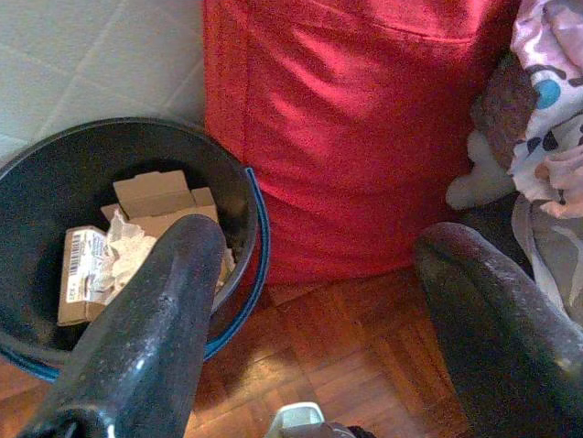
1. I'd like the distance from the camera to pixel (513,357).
approximately 6.1 cm
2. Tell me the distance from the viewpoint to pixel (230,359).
approximately 58.5 cm
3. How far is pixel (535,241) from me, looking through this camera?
approximately 45.9 cm
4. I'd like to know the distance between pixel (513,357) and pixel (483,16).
approximately 39.5 cm
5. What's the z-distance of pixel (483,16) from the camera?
approximately 35.5 cm
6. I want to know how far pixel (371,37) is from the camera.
approximately 32.0 cm
